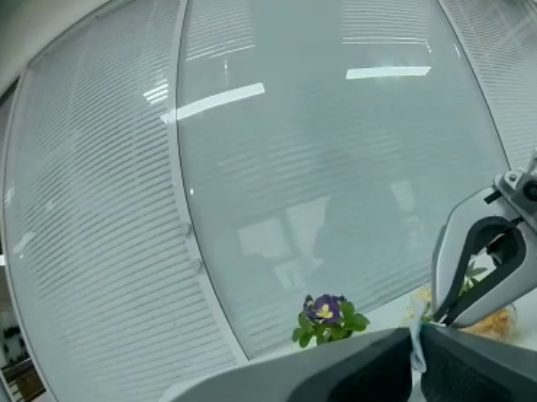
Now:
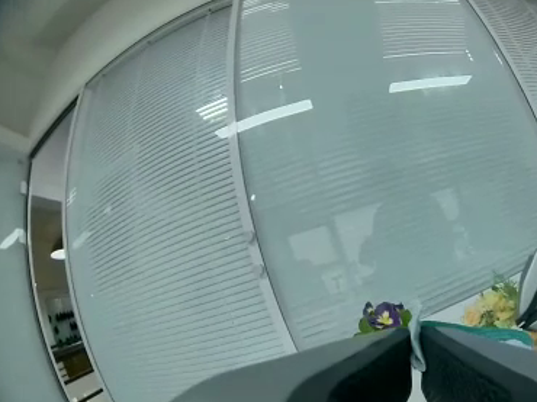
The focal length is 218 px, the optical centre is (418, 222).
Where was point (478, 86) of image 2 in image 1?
[435, 78]
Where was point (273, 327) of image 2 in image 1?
[216, 326]
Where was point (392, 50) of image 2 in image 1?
[351, 36]
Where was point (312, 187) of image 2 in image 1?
[259, 177]
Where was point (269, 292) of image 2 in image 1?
[208, 288]
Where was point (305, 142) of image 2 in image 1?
[253, 129]
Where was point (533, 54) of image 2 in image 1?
[494, 51]
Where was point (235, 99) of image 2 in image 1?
[177, 80]
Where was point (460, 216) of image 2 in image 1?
[413, 208]
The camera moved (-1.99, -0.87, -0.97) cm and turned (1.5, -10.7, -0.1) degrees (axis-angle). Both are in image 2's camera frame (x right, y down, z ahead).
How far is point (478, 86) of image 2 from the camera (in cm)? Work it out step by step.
In image 1: (435, 78)
Lens distortion: too large to triangulate
Estimated depth ≈ 73.9 cm
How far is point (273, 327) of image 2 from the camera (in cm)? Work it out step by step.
In image 1: (216, 326)
Lens distortion: too large to triangulate
Estimated depth ≈ 51.0 cm
